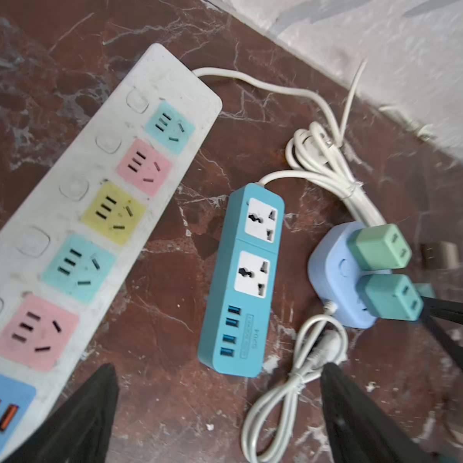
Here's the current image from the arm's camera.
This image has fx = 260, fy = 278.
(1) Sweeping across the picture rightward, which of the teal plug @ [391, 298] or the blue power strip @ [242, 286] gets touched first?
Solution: the blue power strip
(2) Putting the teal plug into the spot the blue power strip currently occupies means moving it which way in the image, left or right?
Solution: left
